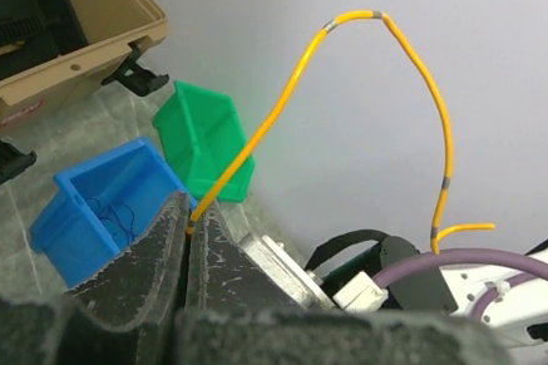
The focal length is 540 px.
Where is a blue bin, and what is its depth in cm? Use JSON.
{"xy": [114, 190], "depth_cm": 71.6}
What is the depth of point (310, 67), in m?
0.871
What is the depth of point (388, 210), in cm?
87.8
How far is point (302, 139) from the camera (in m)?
0.915
